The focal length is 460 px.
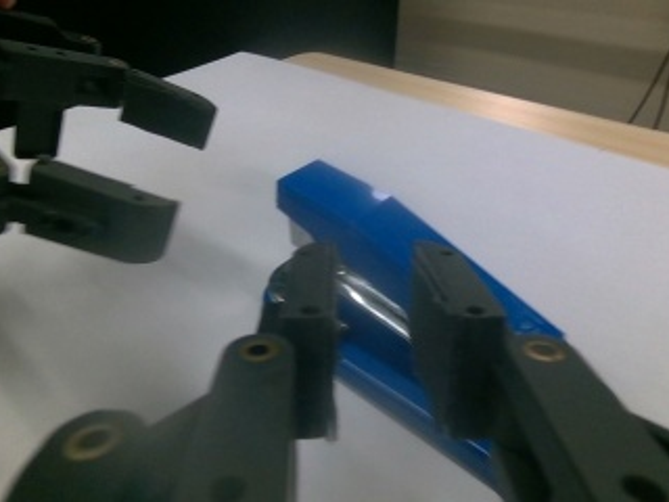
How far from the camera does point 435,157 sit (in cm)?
29.6

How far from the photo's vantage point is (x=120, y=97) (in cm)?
19.2

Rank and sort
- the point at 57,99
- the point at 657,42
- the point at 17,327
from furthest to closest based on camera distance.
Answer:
1. the point at 657,42
2. the point at 17,327
3. the point at 57,99

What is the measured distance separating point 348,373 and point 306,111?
260mm

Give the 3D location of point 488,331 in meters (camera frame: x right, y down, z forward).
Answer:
(0.022, 0.012, 0.066)

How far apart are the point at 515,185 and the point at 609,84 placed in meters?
1.190

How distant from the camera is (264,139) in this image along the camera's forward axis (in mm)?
334

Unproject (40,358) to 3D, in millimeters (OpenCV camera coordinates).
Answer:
(-122, 45, 187)

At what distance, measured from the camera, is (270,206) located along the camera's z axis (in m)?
0.264

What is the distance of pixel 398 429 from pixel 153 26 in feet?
2.631

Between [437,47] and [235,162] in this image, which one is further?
[437,47]

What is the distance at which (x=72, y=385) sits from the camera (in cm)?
17.6

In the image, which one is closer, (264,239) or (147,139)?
(264,239)

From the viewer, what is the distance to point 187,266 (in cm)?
22.7

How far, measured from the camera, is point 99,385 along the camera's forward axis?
0.573 feet

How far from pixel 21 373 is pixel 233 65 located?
0.385m

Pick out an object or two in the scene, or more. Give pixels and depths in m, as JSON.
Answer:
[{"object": "blue stapler", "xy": [350, 216], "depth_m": 0.154}]

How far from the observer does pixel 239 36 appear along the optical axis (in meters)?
0.861
